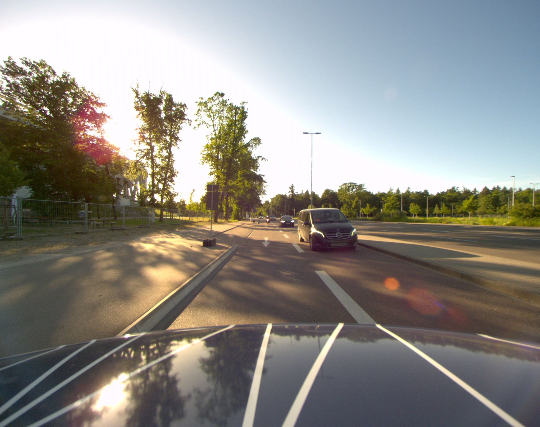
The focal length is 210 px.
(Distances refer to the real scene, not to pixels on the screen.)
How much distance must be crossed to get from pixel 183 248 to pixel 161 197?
1097 inches

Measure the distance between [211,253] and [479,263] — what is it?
8.91 m

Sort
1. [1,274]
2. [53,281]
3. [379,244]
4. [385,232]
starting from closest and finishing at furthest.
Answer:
[53,281] < [1,274] < [379,244] < [385,232]

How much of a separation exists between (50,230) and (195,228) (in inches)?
430

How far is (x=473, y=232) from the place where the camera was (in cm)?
1658

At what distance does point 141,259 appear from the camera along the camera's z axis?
7.49 metres

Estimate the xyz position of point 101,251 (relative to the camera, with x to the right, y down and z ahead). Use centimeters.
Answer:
(-700, 160, 872)

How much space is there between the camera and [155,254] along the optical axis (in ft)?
26.8

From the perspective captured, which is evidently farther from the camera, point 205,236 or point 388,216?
point 388,216

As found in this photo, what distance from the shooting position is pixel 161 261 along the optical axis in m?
7.09

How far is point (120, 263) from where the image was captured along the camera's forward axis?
676cm

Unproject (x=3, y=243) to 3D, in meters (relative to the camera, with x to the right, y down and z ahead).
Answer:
(-12.06, 1.37, 9.55)

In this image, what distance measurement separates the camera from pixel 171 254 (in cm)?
849

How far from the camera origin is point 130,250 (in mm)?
9218

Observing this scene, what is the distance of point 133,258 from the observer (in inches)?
297

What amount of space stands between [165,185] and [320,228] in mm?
27348

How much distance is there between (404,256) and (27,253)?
13680 mm

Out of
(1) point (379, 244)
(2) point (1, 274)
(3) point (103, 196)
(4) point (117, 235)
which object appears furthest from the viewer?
(3) point (103, 196)

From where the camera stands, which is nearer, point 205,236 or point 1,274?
point 1,274

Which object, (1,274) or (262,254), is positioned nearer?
(1,274)

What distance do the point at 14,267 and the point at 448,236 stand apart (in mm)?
20964

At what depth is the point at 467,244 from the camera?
10572 mm

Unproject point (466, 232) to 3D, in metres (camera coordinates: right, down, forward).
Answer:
(15.78, 1.54, 16.86)
